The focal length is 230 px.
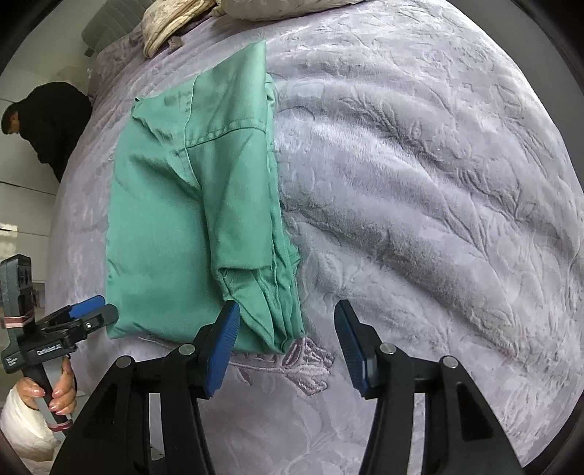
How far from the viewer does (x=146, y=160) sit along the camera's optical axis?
0.682 feet

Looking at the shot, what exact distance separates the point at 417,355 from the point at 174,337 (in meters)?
0.238

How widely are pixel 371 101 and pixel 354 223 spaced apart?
0.125 metres

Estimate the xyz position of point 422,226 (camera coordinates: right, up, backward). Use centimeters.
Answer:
(10.5, 1.7, -15.0)

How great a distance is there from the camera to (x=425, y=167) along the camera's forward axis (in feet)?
0.498

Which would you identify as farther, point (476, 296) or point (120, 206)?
point (120, 206)

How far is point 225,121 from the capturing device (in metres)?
0.165

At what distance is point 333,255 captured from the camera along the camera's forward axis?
184mm

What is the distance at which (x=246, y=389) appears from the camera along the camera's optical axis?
0.606ft

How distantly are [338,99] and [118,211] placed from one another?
0.291 metres

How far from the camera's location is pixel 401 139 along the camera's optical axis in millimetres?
161

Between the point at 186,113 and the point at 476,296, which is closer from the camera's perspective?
the point at 476,296

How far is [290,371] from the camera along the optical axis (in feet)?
0.581

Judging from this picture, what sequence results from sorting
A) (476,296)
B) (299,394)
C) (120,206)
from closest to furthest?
(476,296)
(299,394)
(120,206)

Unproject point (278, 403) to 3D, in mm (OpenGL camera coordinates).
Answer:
(-7, -141, -171)

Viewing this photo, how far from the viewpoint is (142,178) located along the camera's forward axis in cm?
21.7

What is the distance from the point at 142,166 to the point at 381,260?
0.897 ft

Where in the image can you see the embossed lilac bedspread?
[419, 219]
